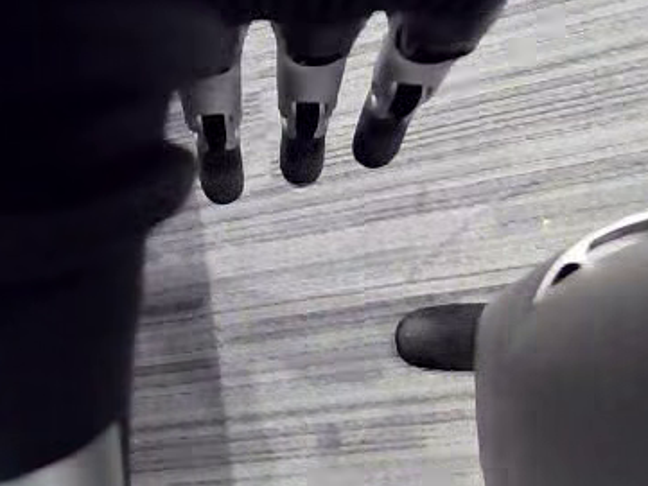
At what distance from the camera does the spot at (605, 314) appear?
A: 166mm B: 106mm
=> A
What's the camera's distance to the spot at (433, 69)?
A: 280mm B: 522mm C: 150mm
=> C
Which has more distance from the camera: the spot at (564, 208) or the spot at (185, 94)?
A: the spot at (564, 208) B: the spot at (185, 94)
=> A
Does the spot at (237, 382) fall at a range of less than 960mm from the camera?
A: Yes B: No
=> A
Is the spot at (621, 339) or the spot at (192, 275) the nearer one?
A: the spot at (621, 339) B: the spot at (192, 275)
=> A
